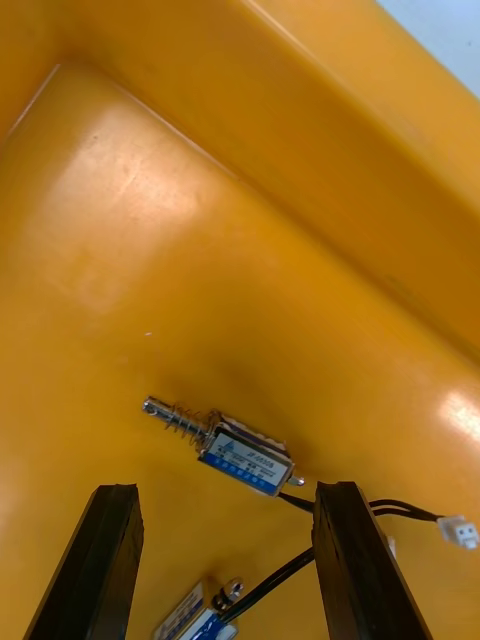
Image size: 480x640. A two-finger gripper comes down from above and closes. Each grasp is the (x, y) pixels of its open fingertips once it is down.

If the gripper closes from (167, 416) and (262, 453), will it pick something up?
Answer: No

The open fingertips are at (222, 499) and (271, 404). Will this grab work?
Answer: Yes

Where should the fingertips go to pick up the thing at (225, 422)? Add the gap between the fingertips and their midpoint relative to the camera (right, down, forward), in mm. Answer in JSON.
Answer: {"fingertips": [[194, 485], [248, 392]], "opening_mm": 38, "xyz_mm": [-3, 44, 135]}

